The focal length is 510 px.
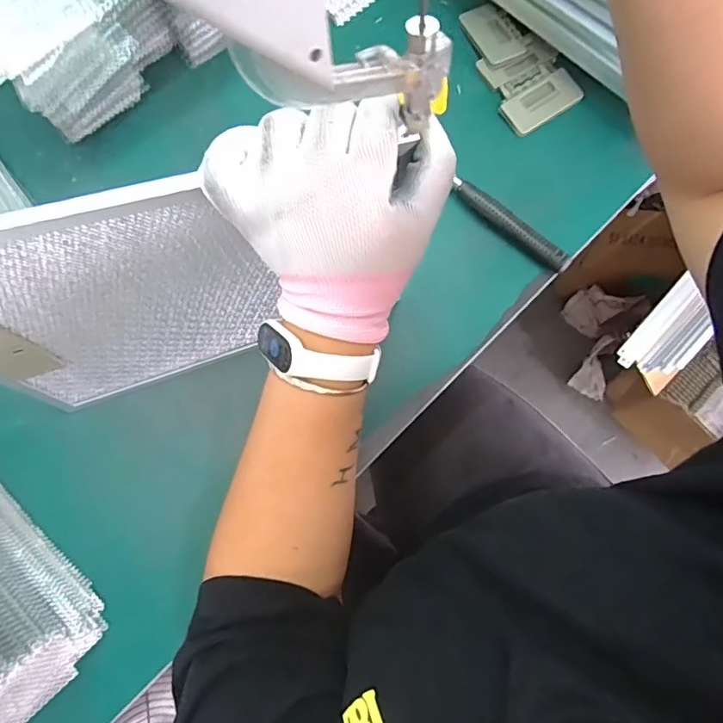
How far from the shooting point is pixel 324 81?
185 mm

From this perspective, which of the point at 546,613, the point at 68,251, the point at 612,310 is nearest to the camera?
the point at 546,613

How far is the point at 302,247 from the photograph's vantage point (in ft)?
0.849

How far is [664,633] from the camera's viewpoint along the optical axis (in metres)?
0.211

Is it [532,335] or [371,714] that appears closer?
[371,714]

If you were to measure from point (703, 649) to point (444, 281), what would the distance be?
1.333 ft

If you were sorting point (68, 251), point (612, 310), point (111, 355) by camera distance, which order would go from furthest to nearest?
point (612, 310) > point (111, 355) > point (68, 251)

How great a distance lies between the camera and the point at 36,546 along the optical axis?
1.477ft

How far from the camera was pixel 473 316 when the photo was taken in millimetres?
550

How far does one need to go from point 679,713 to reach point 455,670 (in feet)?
0.314

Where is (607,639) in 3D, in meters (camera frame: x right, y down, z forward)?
(0.108, 0.122, 0.224)

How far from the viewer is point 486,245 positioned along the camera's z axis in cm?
52.8

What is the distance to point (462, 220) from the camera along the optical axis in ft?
1.734

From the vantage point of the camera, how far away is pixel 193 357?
0.498 m

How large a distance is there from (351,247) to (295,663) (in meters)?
0.233

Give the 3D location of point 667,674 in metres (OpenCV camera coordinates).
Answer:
(0.121, 0.124, 0.201)

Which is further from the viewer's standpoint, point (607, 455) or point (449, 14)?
point (607, 455)

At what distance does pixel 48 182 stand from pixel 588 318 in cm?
111.7

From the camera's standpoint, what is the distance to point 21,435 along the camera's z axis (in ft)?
1.710

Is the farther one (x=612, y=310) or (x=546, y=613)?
(x=612, y=310)

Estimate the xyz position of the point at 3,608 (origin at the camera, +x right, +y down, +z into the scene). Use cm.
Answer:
(-26.3, 18.1, 37.3)

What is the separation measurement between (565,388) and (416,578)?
1.002 meters

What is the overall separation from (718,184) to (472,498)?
1.316 feet
